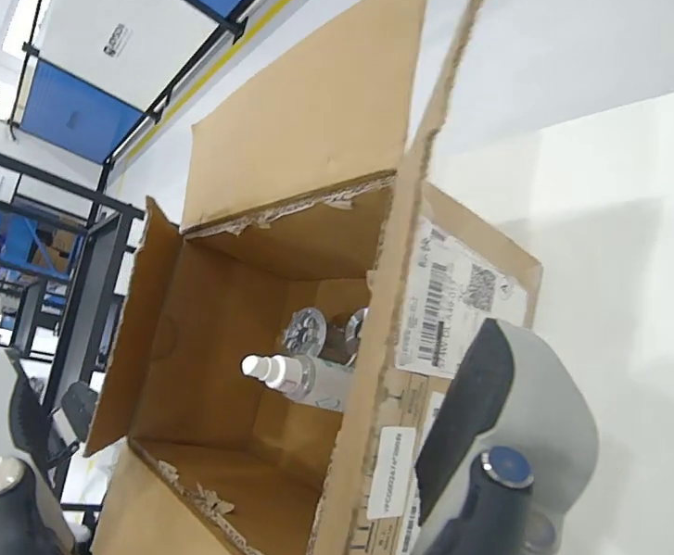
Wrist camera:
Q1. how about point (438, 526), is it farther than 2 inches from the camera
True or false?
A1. True.

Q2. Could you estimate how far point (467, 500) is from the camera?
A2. 2.9 inches.

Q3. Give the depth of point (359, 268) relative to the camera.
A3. 17.4 inches.

